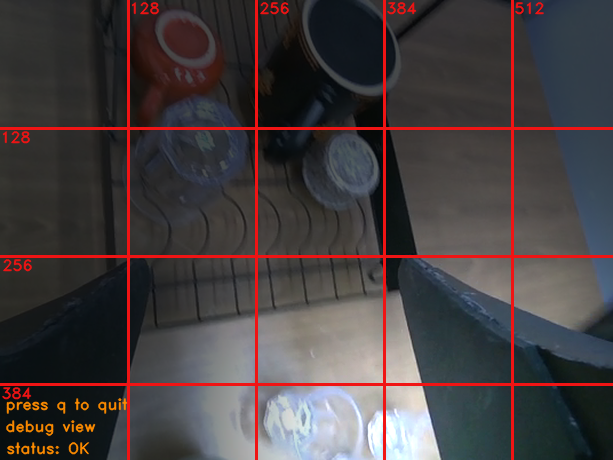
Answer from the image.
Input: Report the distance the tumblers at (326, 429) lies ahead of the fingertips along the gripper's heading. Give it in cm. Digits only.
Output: 3.0
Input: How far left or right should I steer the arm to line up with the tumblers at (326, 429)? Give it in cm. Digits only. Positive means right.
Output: +4.8
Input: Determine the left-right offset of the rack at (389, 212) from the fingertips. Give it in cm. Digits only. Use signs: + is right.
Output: +12.0
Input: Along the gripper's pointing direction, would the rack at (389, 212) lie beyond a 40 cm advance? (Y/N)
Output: N
